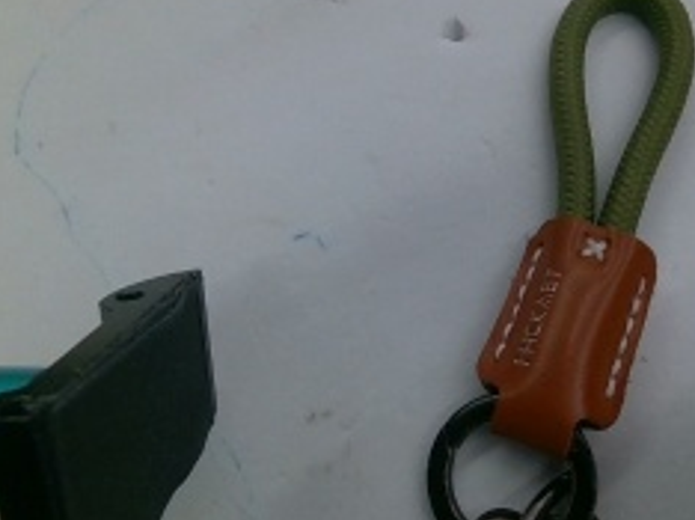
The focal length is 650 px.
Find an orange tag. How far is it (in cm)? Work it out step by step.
Location: (556, 355)
Opposite edges: (530, 444), (602, 227)
Apparent size = sqrt((602 - 530)**2 + (444 - 227)**2) = 229 px
Real size ~ 3.9 cm
Distance from the camera = focal length * real size / apparent size = 650 * 3.9 / 229 = 11.1 cm
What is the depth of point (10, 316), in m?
0.125
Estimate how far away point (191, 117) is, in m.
0.140
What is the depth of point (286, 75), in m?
0.143
